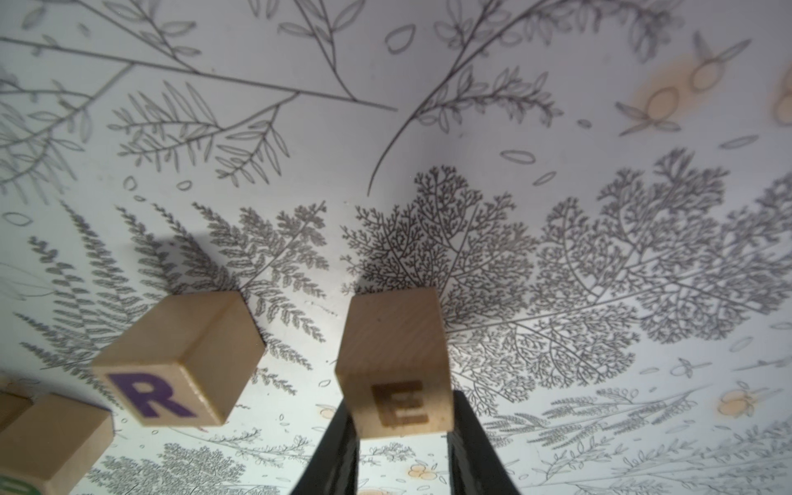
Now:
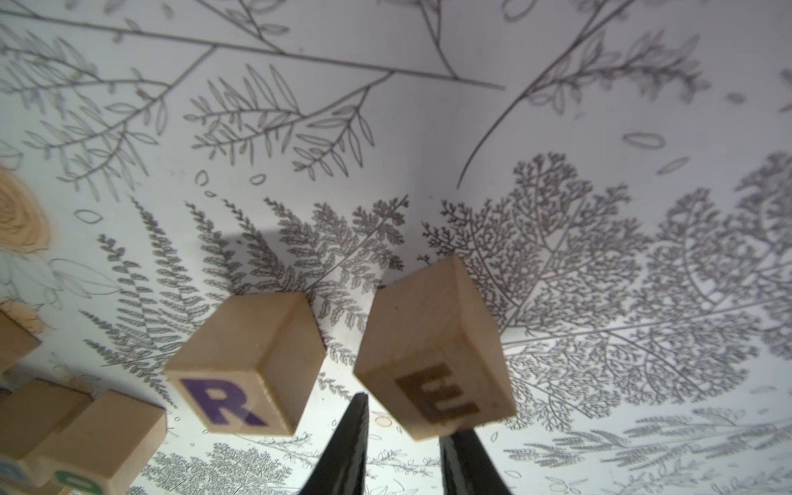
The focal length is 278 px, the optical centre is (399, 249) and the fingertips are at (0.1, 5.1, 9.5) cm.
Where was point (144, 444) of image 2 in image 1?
[88, 446]
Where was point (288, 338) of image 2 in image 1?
[218, 333]
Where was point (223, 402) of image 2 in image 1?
[151, 395]
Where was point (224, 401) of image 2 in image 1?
[151, 394]
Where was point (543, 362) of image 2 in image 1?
[463, 352]
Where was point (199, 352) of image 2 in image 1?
[126, 347]
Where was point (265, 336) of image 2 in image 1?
[193, 331]
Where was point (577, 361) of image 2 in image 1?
[493, 350]
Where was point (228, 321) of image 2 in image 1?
[161, 319]
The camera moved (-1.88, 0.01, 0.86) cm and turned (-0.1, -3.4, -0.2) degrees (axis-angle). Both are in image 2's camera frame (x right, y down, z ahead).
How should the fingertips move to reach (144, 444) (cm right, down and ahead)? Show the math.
Match in image 1: (88, 446)
Lens distortion: small
Corrected for the turn = (88, 446) rotated by (0.1, 3.4, 0.2) degrees = (123, 432)
Disparity in x = 123 - 144 = -21 px
Pixels from centre = 123 - 399 = -276 px
Depth = (focal length * move right - pixels from centre * move ahead) / disparity = (278 * (-1.88) - (-276) * 0.86) / (-21) = (-522.64 - (-237.36)) / (-21) = -285.28 / (-21) = 13.6 cm
Right of the camera ~ -12.6 cm
Down from the camera ~ 8.9 cm
From the fingertips = (right, down, depth) - fingertips = (-12.6, 8.9, 13.6) - (0.1, 5.1, 9.5) = (-12.7, 3.8, 4.1) cm
Between the fingers? no
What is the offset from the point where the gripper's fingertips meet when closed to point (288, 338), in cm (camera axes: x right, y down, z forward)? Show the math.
Match in image 1: (218, 333)
Lens distortion: small
Corrected for the turn = (218, 333) rotated by (0.1, 3.4, 0.2) degrees = (240, 329)
Disparity in x = 240 - 288 = -48 px
Pixels from centre = 240 - 399 = -159 px
Depth = (focal length * move right - pixels from centre * move ahead) / disparity = (278 * (-1.88) - (-159) * 0.86) / (-48) = (-522.64 - (-136.74)) / (-48) = -385.9 / (-48) = 8.0 cm
Right of the camera ~ -3.2 cm
Down from the camera ~ 2.4 cm
From the fingertips = (right, down, depth) - fingertips = (-3.2, 2.4, 8.0) - (0.1, 5.1, 9.5) = (-3.3, -2.7, -1.5) cm
Between the fingers? no
